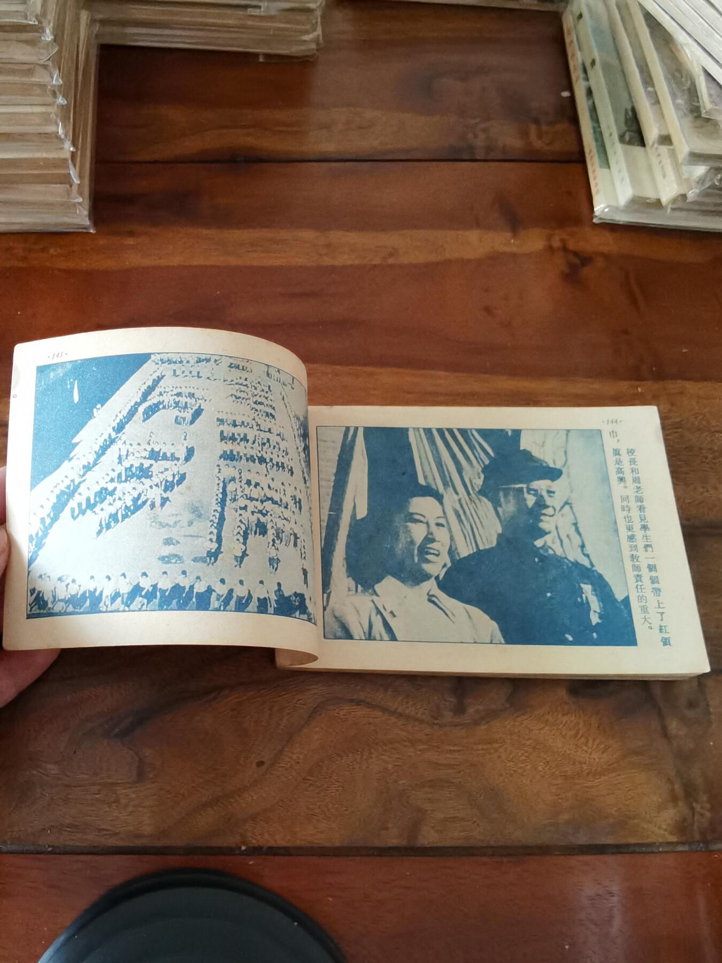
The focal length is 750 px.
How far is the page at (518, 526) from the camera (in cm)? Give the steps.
Opposite edges: (277, 652), (706, 652)
Actual size ≈ 14.1 cm
Apparent size = 706 - 277 = 429 px
Distance = focal length × actual size / apparent size = 750 × 14.1 / 429 = 24.7 cm
